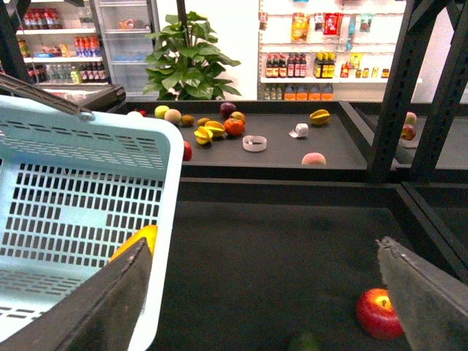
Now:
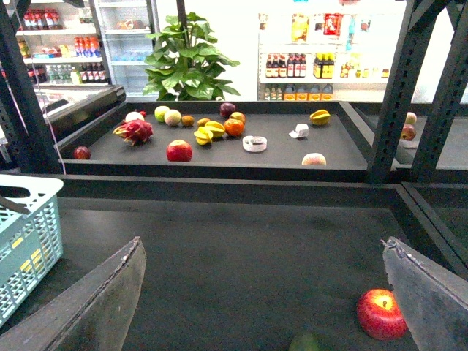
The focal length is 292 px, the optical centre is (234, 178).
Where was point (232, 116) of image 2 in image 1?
[232, 116]
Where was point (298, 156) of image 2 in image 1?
[298, 156]
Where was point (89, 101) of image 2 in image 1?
[89, 100]
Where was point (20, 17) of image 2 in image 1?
[20, 16]
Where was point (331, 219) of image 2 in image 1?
[331, 218]
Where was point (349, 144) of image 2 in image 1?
[349, 144]
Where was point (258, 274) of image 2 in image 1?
[258, 274]
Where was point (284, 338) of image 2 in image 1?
[284, 337]
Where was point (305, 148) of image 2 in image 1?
[305, 147]
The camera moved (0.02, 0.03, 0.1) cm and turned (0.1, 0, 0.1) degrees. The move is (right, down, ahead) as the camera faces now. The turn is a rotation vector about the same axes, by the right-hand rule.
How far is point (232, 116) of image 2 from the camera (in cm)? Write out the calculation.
Same point in image 1: (232, 116)
Lens distortion: small
Without the rotation = (232, 116) rotated by (-0.1, 0, -0.1) degrees = (232, 117)
Shift in y = 117 − 116 = 1 px, too small to triangulate
Estimated depth ≈ 133.4 cm
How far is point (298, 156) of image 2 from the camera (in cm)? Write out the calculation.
Same point in image 1: (298, 156)
Lens distortion: small
Without the rotation = (298, 156) rotated by (-0.1, 0, -0.1) degrees = (298, 156)
Shift in x = 298 − 298 = 0 px, too small to triangulate
Estimated depth ≈ 110.0 cm
